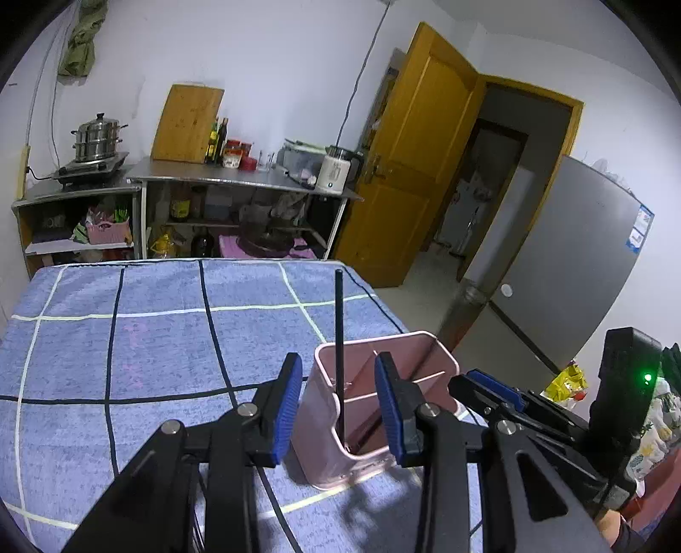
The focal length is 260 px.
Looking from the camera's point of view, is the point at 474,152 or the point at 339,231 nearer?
the point at 339,231

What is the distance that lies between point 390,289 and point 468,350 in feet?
3.628

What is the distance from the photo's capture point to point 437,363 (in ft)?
0.876

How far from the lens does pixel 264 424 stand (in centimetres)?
7.3

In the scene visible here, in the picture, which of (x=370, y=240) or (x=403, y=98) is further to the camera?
(x=370, y=240)

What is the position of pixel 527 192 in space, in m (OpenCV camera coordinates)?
(2.006, -1.052, 2.068)

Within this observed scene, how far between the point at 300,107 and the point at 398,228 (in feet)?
3.474

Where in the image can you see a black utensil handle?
(339, 323)

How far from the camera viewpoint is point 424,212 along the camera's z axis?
6.006 feet

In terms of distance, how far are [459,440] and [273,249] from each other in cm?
134.2

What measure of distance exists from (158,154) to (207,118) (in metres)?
0.323

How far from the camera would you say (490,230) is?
2.542 meters

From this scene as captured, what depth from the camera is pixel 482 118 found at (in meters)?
2.333

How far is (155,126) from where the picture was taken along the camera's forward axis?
928mm

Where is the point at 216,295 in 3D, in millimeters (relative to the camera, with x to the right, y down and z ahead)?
(-206, 4, 415)

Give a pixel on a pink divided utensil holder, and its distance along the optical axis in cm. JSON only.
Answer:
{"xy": [430, 340], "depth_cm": 27.8}

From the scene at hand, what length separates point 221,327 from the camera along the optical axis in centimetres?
36.3

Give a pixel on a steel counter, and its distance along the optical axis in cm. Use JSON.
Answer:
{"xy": [238, 177], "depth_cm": 107.6}

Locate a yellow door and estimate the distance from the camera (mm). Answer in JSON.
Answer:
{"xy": [409, 170], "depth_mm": 1507}

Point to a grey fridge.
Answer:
(570,264)

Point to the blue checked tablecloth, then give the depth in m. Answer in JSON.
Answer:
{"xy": [149, 340], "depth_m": 0.292}

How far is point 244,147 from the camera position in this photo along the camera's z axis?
1.249 metres
